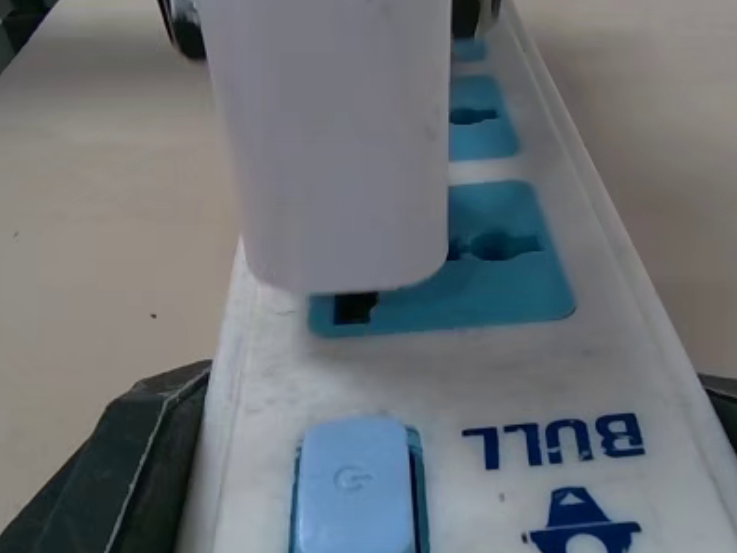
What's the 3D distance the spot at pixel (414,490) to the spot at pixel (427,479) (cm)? 0.2 cm.
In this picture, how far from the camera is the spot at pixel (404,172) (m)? 0.071 m.
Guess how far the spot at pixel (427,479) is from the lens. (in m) 0.070 m.
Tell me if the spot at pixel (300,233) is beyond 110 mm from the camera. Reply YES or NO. NO.
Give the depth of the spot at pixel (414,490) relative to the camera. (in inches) 2.7 in.
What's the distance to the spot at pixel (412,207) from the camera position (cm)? 7.4 cm.
